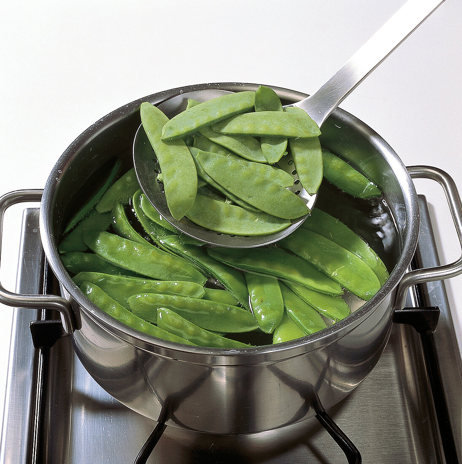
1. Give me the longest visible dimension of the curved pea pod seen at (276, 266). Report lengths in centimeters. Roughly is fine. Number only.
9
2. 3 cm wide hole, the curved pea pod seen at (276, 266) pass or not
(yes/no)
Yes.
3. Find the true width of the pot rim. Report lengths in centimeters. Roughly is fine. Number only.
22
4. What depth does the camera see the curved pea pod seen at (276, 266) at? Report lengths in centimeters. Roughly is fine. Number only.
54
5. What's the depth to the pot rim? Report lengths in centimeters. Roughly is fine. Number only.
43
